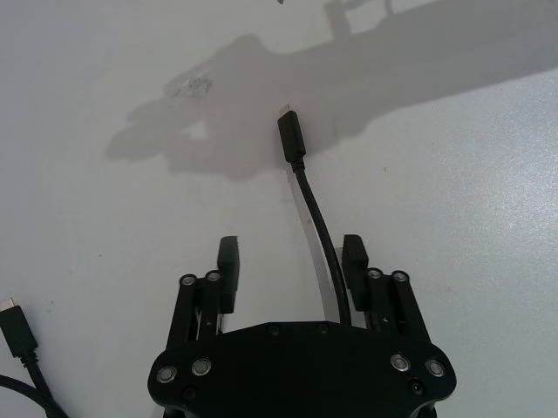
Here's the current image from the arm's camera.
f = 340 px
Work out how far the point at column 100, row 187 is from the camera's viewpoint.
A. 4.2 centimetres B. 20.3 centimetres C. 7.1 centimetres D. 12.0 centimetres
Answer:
B. 20.3 centimetres
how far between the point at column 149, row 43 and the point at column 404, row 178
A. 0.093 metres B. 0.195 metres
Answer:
B. 0.195 metres
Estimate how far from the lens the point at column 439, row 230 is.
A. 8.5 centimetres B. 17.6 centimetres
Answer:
B. 17.6 centimetres
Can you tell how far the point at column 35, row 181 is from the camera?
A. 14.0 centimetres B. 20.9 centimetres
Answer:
B. 20.9 centimetres
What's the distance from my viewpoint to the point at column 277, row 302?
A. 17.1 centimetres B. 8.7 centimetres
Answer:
A. 17.1 centimetres
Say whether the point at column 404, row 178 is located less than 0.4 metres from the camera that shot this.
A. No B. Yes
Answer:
B. Yes
